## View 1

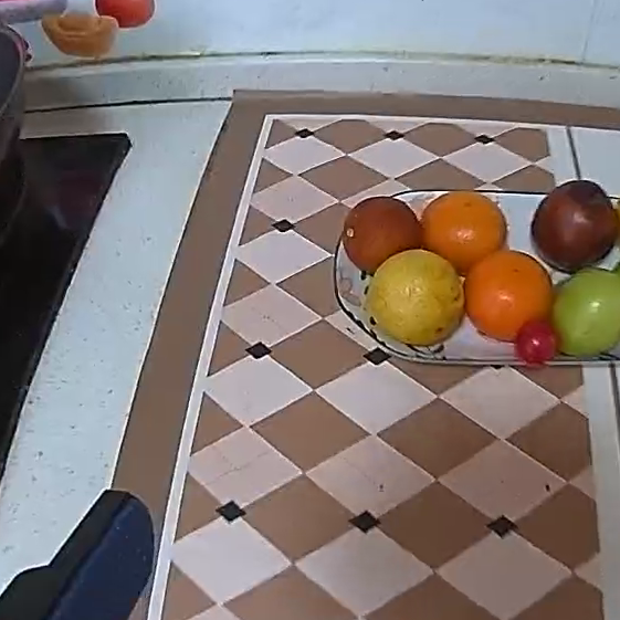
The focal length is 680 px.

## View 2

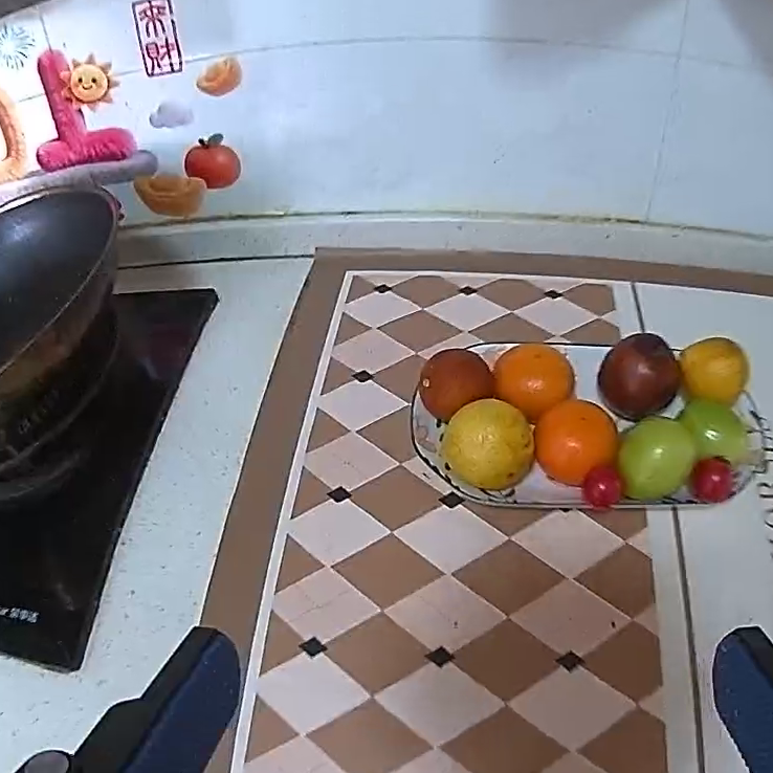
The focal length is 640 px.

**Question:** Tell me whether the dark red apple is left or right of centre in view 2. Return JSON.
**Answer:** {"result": "right"}

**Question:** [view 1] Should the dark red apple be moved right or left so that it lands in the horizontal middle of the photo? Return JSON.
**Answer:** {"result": "left"}

